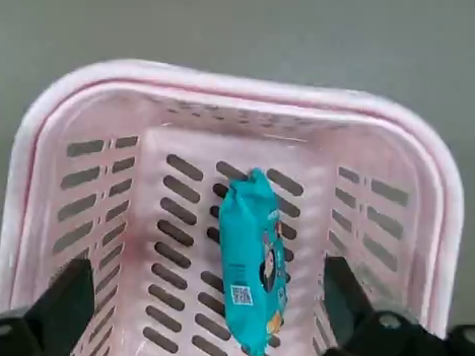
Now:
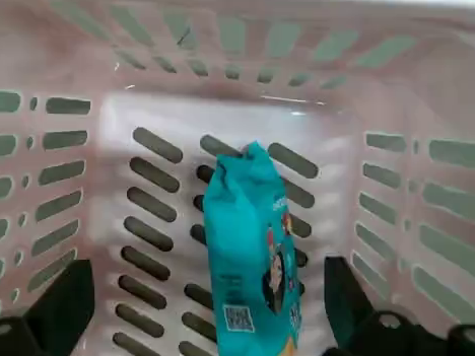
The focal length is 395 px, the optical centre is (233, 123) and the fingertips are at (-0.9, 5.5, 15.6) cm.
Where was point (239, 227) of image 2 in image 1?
[243, 230]
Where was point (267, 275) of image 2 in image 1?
[262, 265]
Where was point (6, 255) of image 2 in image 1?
[91, 243]
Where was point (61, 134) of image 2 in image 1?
[121, 161]
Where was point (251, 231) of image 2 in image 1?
[252, 234]
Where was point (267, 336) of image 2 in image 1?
[261, 308]
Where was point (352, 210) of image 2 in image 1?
[327, 221]
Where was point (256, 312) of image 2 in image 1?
[254, 291]
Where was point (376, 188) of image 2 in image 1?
[342, 206]
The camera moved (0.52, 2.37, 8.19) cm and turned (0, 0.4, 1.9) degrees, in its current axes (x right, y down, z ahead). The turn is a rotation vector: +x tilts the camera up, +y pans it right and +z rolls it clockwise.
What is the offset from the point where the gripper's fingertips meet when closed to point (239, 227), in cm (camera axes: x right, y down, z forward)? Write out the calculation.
Match in image 1: (243, 230)
Lens distortion: small
Corrected for the turn = (243, 230) rotated by (0, -0.4, -1.9) degrees = (244, 230)
Shift in x = 244 - 239 = 5 px, too small to triangulate
Estimated depth ≈ 19.1 cm
Right of the camera = (x - centre x) * depth / focal length = (239 - 233) * 19.1 / 395 = 0.3 cm
Down from the camera = (y - centre y) * depth / focal length = (227 - 123) * 19.1 / 395 = 5.0 cm
Offset = (right, down, depth) - fingertips = (0.3, 5.0, 19.1) - (-0.9, 5.5, 15.6) = (1.2, -0.5, 3.5) cm
Would the fingertips close on that exact spot? no
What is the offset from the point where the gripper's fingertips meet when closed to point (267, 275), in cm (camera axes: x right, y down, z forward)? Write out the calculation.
Match in image 1: (262, 265)
Lens distortion: small
Corrected for the turn = (262, 265) rotated by (0, -0.4, -1.9) degrees = (264, 264)
Shift in y = 264 - 275 = -11 px
Pixels from centre = 264 - 123 = 141 px
Depth = (focal length * move down - pixels from centre * move ahead) / shift = (395 * 2.37 - 141 * 8.19) / (-11) = (936.15 - 1154.79) / (-11) = -218.64 / (-11) = 19.9 cm
Right of the camera = (x - centre x) * depth / focal length = (267 - 233) * 19.9 / 395 = 1.7 cm
Down from the camera = (y - centre y) * depth / focal length = (275 - 123) * 19.9 / 395 = 7.7 cm
Offset = (right, down, depth) - fingertips = (1.7, 7.7, 19.9) - (-0.9, 5.5, 15.6) = (2.6, 2.2, 4.3) cm
Would the fingertips close on that exact spot? no
